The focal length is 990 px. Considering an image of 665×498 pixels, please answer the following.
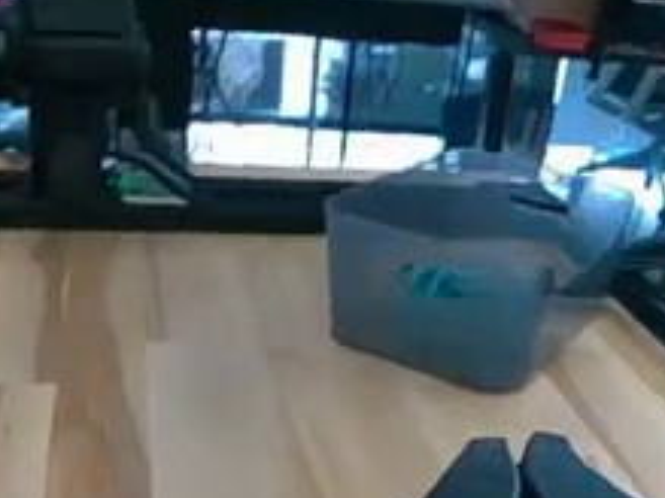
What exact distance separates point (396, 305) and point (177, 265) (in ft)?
0.61

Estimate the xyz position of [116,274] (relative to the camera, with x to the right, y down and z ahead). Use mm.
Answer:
(-135, 17, 644)

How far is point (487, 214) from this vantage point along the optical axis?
70.3 cm

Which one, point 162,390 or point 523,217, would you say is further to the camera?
point 523,217

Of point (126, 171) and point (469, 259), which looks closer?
point (469, 259)

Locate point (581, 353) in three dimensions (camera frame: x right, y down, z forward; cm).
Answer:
(15.3, 6.4, 59.0)

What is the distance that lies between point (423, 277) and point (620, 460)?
141 mm

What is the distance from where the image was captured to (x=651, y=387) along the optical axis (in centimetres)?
55.3

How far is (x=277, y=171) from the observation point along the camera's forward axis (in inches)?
32.43

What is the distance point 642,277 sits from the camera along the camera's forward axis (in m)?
0.67

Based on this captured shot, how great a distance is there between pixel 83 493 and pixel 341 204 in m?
0.24

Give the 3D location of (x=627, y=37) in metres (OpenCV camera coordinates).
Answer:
(0.720, -0.512, 2.375)

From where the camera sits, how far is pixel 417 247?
52.8 centimetres

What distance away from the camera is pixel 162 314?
595mm

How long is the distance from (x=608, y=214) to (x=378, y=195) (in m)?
0.18

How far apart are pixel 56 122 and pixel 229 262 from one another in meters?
0.15

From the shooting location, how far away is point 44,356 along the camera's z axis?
1.751ft

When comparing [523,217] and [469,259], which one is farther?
[523,217]

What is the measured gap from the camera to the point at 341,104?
344.8 cm

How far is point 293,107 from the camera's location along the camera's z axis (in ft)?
11.36

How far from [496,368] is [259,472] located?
148mm
